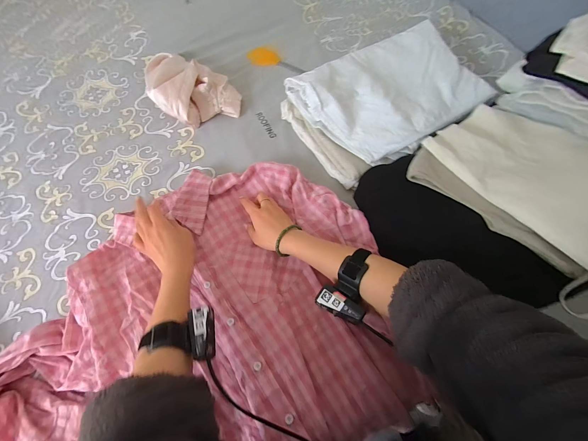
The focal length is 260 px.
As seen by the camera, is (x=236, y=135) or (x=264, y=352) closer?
(x=264, y=352)

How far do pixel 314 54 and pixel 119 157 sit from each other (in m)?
0.565

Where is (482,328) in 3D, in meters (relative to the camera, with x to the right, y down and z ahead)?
(0.172, 0.099, 0.234)

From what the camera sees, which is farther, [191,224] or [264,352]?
[191,224]

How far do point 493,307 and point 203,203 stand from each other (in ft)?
1.587

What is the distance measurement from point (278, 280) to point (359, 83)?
17.17 inches

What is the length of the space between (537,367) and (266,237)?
1.177 feet

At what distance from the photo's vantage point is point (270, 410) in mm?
397

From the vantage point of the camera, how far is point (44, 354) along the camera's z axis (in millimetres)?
426

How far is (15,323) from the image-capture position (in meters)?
0.477

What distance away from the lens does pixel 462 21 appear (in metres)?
0.679

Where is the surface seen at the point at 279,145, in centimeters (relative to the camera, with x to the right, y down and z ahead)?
(-3.4, -17.6, 59.9)

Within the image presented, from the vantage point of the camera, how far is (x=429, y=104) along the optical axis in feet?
1.748

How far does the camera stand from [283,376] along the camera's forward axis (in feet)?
1.376

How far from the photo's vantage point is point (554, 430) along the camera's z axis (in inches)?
6.74

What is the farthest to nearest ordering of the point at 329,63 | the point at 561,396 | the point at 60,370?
the point at 329,63
the point at 60,370
the point at 561,396

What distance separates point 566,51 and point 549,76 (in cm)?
3.7

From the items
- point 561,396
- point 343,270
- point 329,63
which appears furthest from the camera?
point 329,63

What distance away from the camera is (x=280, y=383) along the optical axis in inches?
16.40

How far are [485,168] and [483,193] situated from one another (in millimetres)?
37

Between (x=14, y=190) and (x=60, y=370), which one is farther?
(x=14, y=190)

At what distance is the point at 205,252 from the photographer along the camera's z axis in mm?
509

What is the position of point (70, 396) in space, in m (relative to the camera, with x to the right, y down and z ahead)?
(-0.366, 0.288, 0.420)
